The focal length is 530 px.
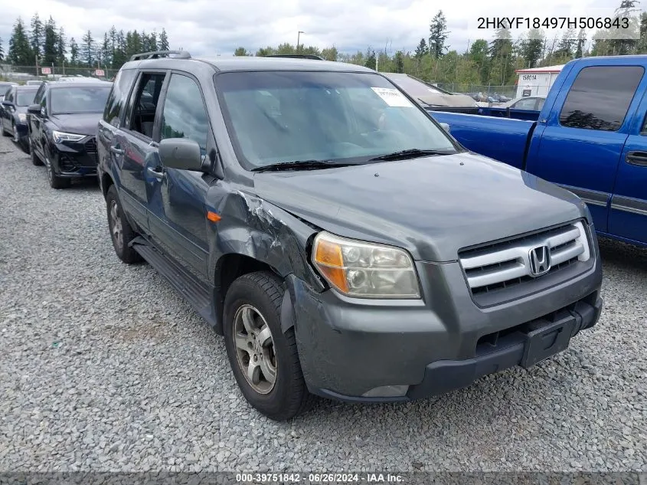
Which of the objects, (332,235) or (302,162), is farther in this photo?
(302,162)

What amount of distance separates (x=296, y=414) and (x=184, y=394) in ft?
2.61

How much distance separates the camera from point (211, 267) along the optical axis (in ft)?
10.1

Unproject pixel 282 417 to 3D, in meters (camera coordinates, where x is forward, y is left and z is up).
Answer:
(2.74, 0.21, -0.90)

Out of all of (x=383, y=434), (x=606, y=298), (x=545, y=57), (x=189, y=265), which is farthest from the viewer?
(x=545, y=57)

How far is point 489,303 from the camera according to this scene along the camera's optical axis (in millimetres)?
2320

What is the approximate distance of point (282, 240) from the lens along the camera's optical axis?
2.49 m

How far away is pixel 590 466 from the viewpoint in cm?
254

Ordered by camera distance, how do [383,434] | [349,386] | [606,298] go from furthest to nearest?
1. [606,298]
2. [383,434]
3. [349,386]

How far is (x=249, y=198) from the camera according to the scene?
8.98ft

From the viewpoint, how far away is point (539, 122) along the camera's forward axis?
16.9ft

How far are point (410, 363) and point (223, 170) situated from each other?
1.49 meters

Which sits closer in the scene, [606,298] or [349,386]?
[349,386]

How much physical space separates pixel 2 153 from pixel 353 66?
42.5 feet

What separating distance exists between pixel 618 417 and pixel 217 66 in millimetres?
3165

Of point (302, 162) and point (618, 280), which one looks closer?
point (302, 162)

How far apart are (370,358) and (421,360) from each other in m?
0.22

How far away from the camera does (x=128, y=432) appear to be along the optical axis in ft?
9.16

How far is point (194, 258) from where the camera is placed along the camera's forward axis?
11.3ft

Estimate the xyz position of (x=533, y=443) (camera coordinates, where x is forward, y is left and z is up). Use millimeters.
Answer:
(2701, -1070, -1023)

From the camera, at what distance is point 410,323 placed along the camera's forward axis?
7.26 ft

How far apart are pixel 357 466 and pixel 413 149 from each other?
1953mm

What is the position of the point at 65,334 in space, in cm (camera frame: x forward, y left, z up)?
(386, 188, -67)
